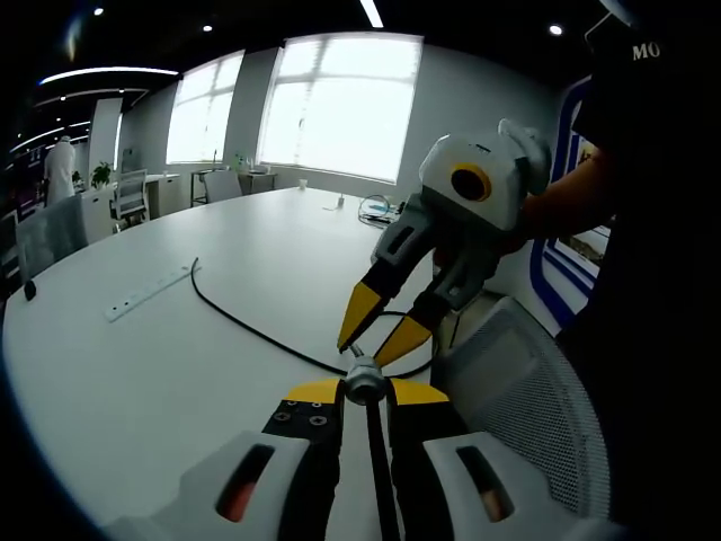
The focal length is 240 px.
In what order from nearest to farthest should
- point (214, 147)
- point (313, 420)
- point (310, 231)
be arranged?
1. point (313, 420)
2. point (310, 231)
3. point (214, 147)

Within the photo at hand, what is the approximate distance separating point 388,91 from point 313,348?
248.4 cm

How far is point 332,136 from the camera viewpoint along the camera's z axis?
7.259 feet

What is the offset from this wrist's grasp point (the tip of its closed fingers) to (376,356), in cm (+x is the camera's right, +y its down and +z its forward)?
(0.5, -0.4, 3.4)

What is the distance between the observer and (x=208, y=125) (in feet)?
8.082

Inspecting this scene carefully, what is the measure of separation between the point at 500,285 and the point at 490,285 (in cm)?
11.7

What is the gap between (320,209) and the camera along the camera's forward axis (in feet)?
4.291

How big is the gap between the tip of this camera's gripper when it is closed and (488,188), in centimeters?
12.9

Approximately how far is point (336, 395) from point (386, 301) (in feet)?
0.282

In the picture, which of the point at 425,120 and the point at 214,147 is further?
the point at 214,147

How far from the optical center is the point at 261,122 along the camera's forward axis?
7.400 ft

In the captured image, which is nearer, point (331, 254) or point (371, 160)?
point (331, 254)

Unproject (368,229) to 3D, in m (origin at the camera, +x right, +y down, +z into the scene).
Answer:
(0.021, -0.201, 1.080)

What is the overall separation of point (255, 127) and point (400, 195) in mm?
1981

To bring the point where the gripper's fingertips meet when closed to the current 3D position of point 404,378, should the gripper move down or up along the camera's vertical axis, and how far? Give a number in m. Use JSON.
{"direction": "down", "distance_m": 0.105}

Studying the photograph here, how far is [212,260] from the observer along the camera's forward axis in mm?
553

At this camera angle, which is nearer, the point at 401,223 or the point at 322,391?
the point at 322,391

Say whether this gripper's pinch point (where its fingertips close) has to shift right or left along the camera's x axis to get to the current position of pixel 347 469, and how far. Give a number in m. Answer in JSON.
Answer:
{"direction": "left", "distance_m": 0.022}

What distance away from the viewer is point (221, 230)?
0.758 m

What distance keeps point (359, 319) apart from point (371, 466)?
0.638ft

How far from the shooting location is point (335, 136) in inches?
86.98

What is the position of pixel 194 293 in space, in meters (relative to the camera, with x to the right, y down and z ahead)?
(-0.363, 0.044, 0.414)

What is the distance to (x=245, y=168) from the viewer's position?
2.467 meters

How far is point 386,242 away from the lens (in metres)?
0.175

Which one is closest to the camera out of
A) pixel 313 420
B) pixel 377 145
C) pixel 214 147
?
pixel 313 420

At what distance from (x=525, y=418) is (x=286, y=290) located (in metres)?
0.498

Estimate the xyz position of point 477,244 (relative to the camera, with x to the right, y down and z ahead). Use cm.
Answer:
(8.2, -2.1, 15.8)
